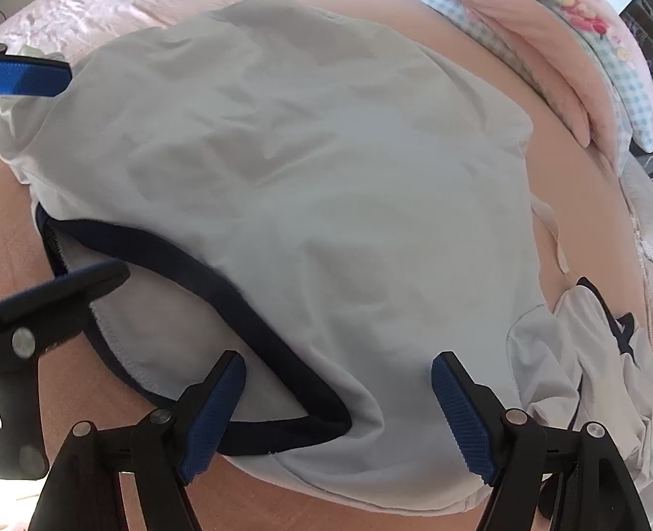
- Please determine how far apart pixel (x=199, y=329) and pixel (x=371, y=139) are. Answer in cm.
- 12.8 cm
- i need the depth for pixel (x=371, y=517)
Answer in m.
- 0.096 m
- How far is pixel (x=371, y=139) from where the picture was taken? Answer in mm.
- 155 mm
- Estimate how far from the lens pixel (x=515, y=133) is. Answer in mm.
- 228 mm
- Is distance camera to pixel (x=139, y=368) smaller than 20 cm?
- yes
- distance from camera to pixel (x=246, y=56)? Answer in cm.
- 15.4 cm
